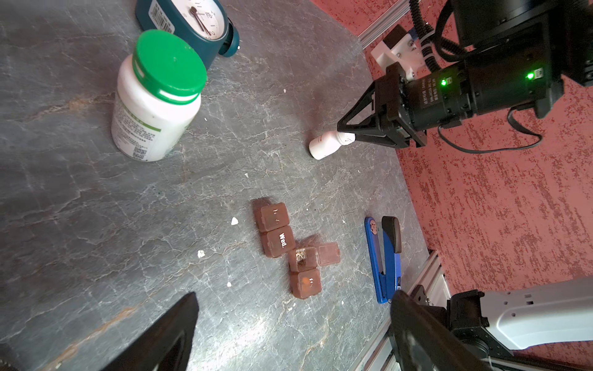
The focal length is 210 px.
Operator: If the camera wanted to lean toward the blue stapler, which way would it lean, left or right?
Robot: right
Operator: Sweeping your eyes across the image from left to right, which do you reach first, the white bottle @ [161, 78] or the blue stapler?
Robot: the white bottle
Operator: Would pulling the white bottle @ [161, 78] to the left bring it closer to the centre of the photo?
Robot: no
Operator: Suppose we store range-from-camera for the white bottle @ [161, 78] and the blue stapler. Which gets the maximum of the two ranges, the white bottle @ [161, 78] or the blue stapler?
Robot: the blue stapler
